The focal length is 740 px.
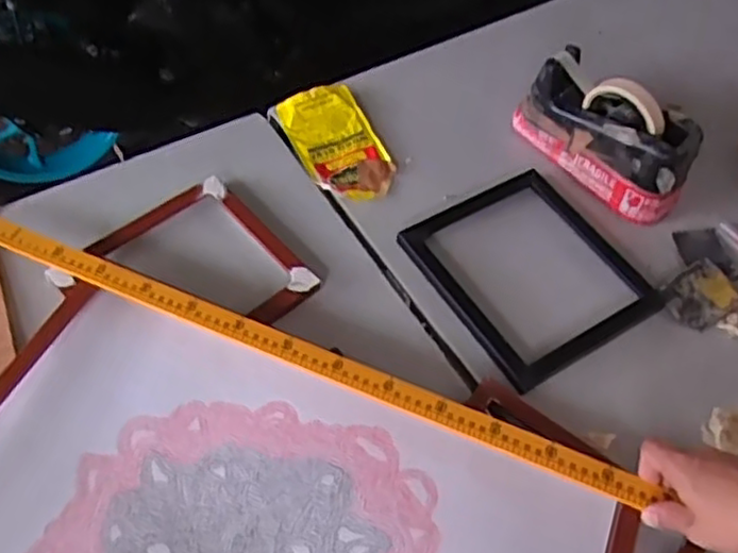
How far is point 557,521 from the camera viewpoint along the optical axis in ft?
2.005

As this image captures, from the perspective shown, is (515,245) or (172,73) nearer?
(515,245)

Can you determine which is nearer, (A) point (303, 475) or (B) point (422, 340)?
(A) point (303, 475)

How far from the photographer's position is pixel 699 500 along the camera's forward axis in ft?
1.799

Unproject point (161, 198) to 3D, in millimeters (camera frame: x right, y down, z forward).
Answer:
(-226, -85, 807)

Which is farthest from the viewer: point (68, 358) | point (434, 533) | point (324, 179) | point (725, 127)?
point (725, 127)

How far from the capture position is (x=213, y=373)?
675mm

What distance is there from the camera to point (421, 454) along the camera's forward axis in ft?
2.107

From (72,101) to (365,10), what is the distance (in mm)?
729

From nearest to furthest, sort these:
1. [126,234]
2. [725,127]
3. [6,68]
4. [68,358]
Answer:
[68,358] < [126,234] < [725,127] < [6,68]

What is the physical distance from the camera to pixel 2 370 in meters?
0.680

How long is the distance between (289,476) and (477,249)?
31.3 centimetres

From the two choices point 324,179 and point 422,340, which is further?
point 324,179

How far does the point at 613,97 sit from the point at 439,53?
0.269 metres

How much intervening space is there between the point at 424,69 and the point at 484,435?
1.640 ft

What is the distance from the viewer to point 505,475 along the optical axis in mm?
629

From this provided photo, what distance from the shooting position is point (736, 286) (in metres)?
0.787

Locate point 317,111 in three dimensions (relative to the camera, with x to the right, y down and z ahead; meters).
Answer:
(-0.062, -0.199, 0.892)

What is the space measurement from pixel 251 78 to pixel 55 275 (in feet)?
3.484

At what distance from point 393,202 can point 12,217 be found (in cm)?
40.3

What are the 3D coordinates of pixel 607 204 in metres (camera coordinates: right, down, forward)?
(0.270, -0.081, 0.840)

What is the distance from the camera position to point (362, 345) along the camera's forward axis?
0.728 meters

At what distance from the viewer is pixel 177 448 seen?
647mm
